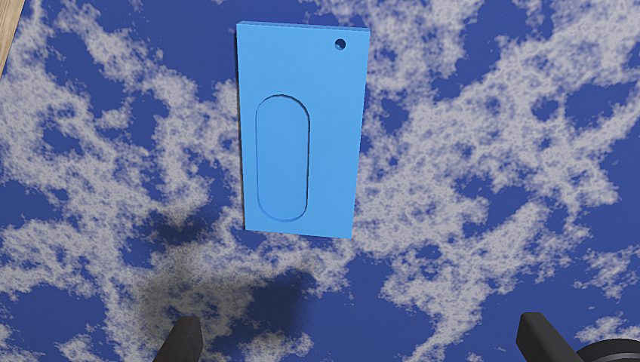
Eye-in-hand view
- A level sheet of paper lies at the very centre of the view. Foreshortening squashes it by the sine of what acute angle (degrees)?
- ~62°.
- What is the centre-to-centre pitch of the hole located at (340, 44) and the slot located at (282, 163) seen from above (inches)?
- ~4 inches.
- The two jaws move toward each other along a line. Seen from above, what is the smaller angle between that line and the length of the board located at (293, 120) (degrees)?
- ~87°.
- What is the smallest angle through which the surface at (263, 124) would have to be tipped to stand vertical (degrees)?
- ~90°.
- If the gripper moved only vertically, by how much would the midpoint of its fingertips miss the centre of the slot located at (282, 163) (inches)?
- ~3 inches.
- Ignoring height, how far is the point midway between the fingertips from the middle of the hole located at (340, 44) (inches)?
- ~2 inches.
